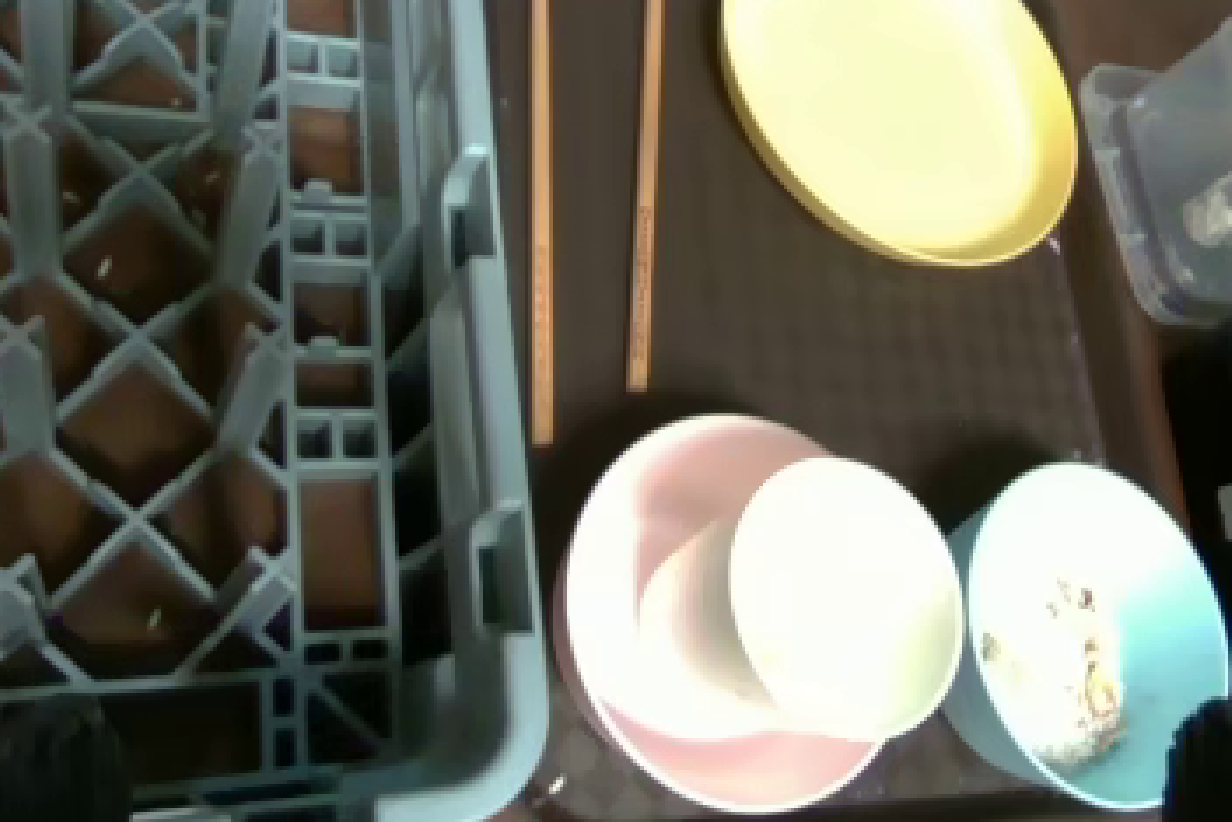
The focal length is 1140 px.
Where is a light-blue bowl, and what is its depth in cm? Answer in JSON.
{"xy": [1069, 522], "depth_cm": 44.0}
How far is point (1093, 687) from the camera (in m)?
0.432
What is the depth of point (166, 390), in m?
0.335
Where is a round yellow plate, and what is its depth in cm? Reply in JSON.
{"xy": [890, 64], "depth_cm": 51.6}
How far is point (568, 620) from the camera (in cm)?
35.5
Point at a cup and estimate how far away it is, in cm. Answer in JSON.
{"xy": [799, 603], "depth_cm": 30.7}
